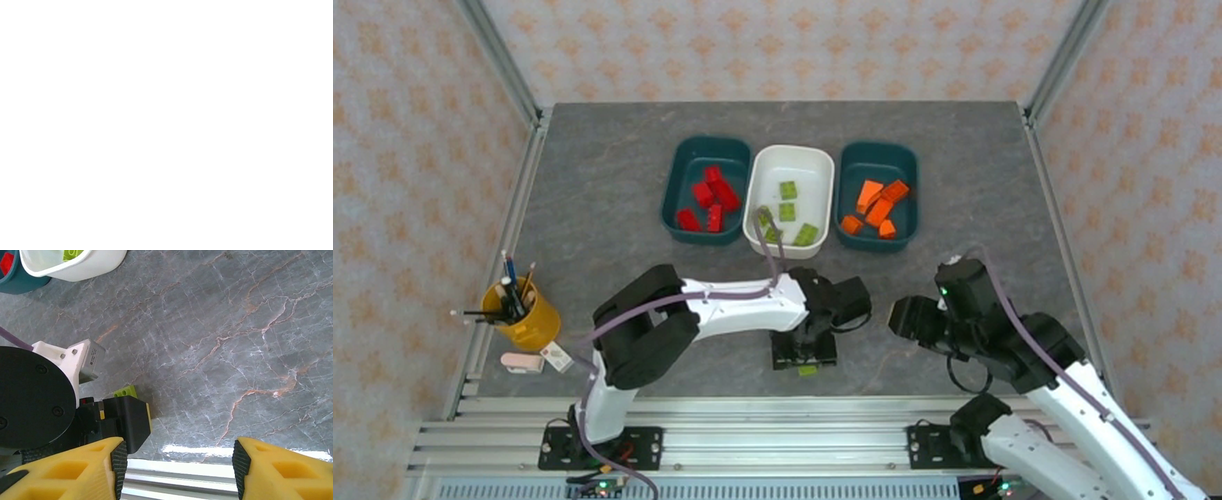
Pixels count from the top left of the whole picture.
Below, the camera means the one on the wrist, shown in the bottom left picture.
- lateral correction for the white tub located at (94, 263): 4 inches to the left.
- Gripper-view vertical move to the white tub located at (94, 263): Up.
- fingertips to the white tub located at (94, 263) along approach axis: 9 inches.
